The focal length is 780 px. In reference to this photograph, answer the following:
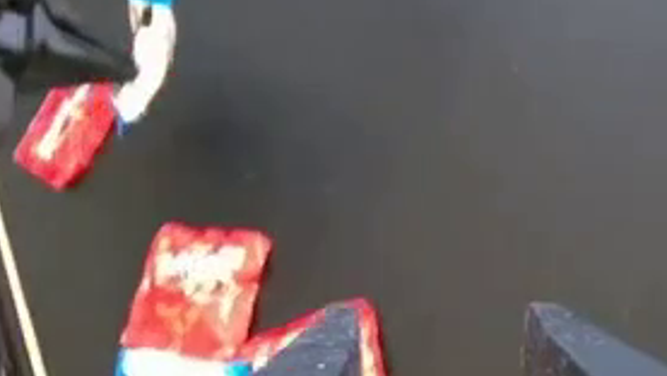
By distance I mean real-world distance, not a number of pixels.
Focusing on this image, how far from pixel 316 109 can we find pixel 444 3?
0.093m

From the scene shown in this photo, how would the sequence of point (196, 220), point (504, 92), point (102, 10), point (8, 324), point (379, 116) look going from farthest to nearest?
1. point (102, 10)
2. point (8, 324)
3. point (196, 220)
4. point (379, 116)
5. point (504, 92)

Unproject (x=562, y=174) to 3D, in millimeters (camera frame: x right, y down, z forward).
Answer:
(111, -6, 372)

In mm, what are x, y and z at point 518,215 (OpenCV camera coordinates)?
(91, 13, 376)

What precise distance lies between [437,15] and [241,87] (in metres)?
0.128

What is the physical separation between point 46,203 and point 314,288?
0.219m

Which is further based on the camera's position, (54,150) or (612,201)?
(54,150)

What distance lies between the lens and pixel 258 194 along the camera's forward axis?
45.2 cm

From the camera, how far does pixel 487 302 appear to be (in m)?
0.369

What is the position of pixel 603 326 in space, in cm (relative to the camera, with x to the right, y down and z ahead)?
(12.1, 6.2, 34.1)

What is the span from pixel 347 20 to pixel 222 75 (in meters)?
0.088

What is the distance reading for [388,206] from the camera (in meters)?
0.410

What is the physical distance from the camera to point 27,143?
1.806ft

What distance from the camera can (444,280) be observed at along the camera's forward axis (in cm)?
38.3

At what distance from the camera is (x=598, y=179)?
14.27 inches

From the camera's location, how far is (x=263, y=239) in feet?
1.429

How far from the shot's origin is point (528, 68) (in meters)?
0.397

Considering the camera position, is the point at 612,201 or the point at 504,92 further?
the point at 504,92

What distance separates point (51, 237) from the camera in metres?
0.520

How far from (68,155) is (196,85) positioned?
101mm

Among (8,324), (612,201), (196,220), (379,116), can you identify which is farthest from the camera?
(8,324)

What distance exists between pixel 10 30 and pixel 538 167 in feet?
0.871
